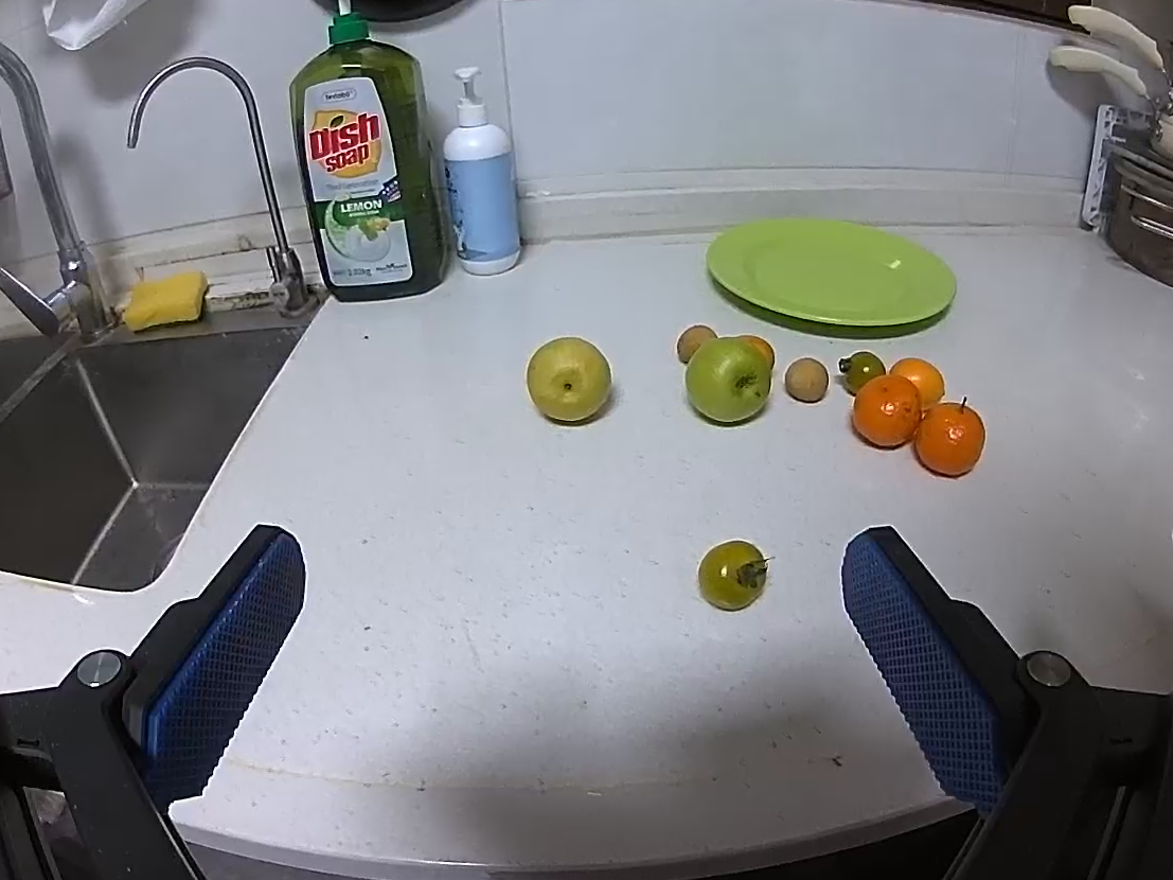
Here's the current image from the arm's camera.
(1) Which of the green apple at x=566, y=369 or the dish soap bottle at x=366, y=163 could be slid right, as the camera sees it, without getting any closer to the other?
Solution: The green apple
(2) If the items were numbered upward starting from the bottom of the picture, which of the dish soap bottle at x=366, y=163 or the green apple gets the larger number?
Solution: The dish soap bottle
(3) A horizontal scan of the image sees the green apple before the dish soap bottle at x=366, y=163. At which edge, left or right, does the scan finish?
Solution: Left
